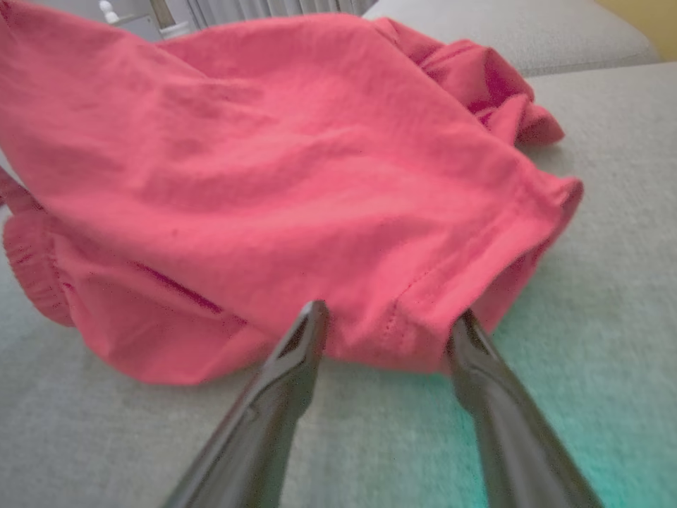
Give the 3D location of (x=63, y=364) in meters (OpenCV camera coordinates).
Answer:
(-0.127, 0.051, 0.168)

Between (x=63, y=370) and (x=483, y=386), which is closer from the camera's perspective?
(x=483, y=386)

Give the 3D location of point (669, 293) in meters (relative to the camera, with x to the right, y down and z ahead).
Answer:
(0.113, 0.013, 0.104)

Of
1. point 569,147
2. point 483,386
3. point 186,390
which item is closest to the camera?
point 483,386

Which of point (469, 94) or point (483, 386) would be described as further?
point (469, 94)

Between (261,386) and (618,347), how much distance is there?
0.351 ft

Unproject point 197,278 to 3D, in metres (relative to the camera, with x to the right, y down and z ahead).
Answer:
(-0.046, 0.008, 0.121)

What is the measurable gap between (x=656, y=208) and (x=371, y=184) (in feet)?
0.40

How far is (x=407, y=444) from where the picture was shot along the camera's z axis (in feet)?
0.32

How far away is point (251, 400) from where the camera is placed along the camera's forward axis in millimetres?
77

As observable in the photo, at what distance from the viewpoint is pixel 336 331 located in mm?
111

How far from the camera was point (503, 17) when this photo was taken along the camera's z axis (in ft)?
1.78

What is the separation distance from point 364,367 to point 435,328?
0.04m

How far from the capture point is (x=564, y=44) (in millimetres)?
435

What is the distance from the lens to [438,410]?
0.332 ft

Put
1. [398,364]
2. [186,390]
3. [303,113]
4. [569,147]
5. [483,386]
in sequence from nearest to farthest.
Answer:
[483,386]
[398,364]
[186,390]
[303,113]
[569,147]

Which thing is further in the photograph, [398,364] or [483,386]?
[398,364]

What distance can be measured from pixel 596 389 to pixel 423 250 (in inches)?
2.63

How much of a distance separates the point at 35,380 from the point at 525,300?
21.6cm

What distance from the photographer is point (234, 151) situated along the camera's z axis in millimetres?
150

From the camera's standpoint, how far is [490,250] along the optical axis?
0.349ft

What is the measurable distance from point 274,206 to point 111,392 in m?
0.10

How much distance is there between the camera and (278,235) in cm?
12.0
